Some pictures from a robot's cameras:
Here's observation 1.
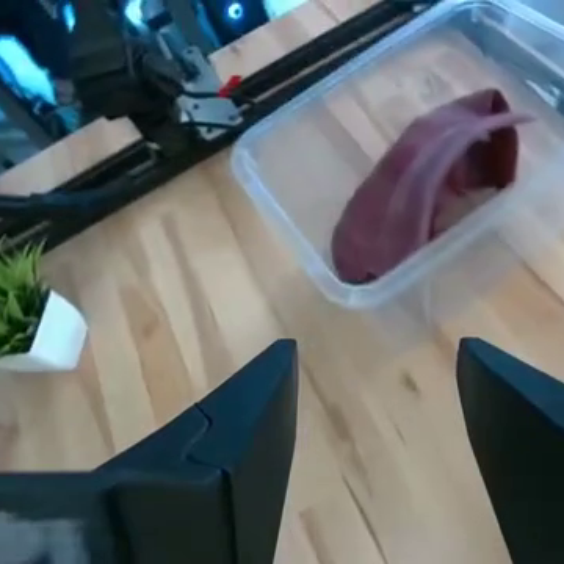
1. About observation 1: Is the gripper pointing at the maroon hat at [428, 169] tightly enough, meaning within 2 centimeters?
No
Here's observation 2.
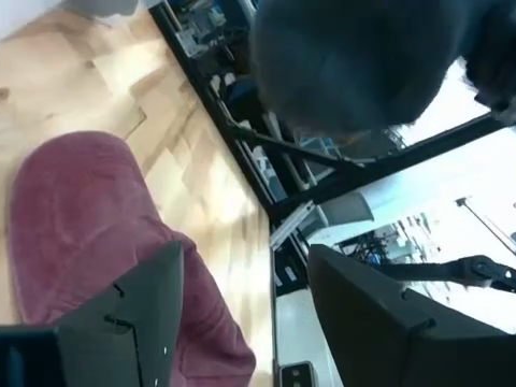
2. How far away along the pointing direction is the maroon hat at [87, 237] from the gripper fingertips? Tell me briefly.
Approx. 12.6 centimeters.
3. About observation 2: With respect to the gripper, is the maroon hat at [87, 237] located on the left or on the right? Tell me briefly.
left
